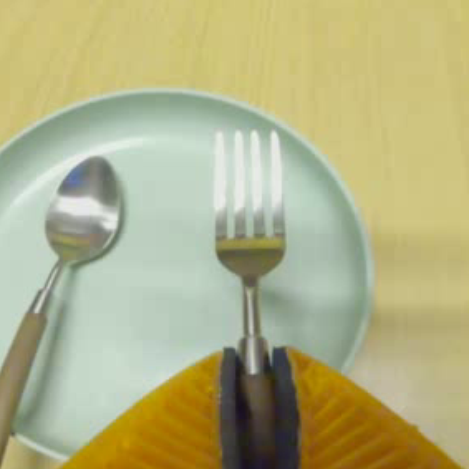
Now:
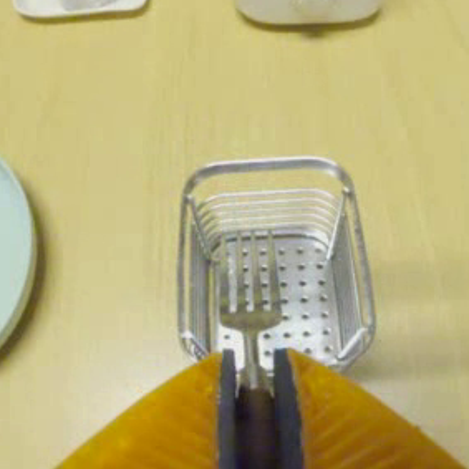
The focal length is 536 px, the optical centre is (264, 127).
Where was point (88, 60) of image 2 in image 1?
[359, 24]
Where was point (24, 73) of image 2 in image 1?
[274, 30]
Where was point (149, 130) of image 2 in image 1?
[462, 116]
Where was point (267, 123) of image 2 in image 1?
out of view
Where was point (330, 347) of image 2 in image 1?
out of view
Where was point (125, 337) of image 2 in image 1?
out of view
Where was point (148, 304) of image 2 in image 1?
out of view
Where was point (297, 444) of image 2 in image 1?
on the gripper
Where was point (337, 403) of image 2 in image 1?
on the gripper
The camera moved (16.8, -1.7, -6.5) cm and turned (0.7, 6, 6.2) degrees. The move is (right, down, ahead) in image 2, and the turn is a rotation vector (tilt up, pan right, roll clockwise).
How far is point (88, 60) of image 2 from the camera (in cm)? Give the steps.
In image 1: (359, 24)
Lens distortion: too large to triangulate
Depth by eye: about 43.2 cm
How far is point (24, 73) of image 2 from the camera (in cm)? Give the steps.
In image 1: (274, 30)
Lens distortion: too large to triangulate
Depth by eye: about 42.4 cm
